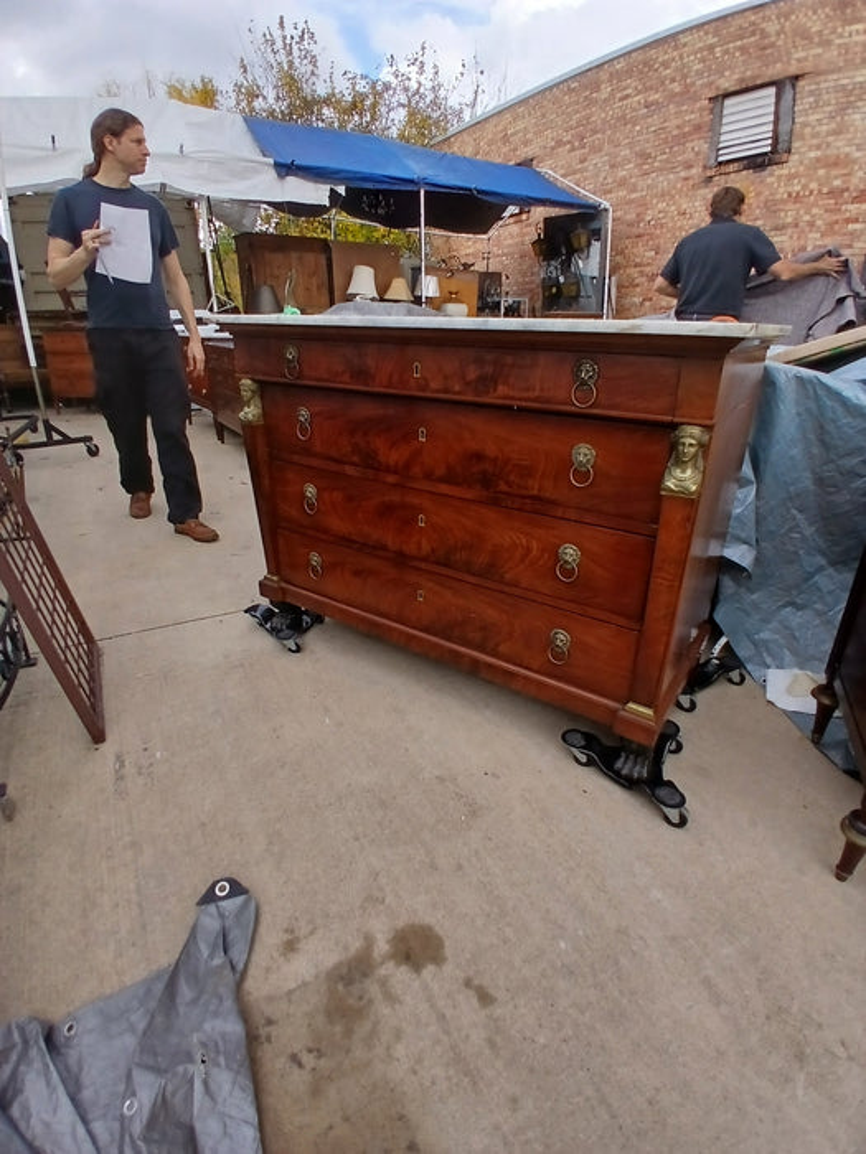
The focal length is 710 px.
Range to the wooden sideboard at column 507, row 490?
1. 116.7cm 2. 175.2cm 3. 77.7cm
2
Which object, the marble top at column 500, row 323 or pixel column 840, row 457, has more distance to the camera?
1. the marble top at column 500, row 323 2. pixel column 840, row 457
2
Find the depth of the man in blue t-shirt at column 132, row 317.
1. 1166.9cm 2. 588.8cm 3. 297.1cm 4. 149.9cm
3
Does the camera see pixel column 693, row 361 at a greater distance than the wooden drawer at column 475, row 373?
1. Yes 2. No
2
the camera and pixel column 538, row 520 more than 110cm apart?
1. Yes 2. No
1
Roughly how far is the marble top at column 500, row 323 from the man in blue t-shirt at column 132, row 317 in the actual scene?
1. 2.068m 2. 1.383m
1
